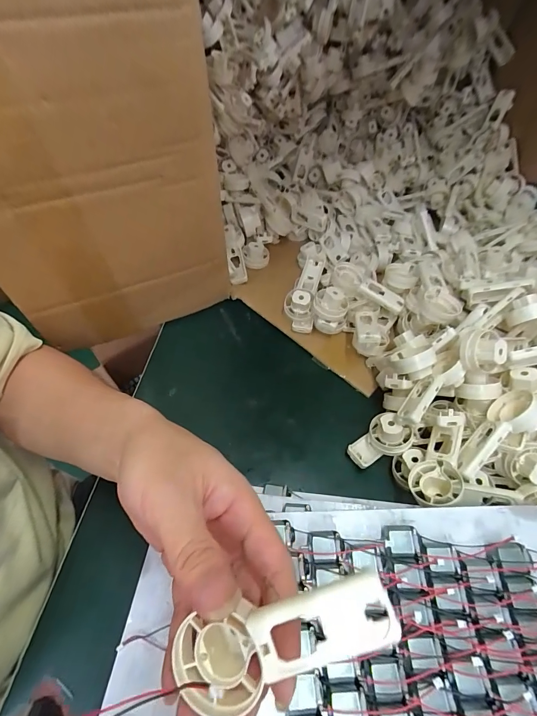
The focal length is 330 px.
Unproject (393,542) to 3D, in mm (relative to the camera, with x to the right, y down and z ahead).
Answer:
(86, 127, 227)

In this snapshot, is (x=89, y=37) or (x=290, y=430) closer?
(x=89, y=37)

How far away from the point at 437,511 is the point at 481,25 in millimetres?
719

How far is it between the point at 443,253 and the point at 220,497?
0.422 metres

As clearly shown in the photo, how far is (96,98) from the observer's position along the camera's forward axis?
0.227 m

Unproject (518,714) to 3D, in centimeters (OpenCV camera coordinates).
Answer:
(13.7, 19.5, 18.1)

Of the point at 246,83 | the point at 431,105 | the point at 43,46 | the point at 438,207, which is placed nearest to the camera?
the point at 43,46

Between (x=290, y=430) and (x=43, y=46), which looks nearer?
(x=43, y=46)

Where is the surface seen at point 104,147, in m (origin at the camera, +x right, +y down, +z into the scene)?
(-0.122, -0.156, 0.246)

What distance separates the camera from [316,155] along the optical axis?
0.600 m

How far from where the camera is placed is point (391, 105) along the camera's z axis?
1.980 feet

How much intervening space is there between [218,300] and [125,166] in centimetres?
19.1

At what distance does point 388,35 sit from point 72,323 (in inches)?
26.48

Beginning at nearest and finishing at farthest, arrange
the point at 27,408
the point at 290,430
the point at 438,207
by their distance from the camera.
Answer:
the point at 27,408 → the point at 290,430 → the point at 438,207

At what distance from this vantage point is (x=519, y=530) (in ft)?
0.797

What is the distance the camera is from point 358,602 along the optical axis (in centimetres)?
12.6

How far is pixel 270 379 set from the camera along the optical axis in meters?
0.377

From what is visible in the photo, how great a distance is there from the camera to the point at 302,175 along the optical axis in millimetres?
584

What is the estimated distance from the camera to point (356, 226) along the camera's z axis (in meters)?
0.514

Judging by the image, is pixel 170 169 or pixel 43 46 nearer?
pixel 43 46

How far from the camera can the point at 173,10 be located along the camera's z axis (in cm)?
20.7

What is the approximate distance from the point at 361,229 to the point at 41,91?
0.420 metres

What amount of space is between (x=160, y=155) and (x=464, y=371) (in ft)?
1.061
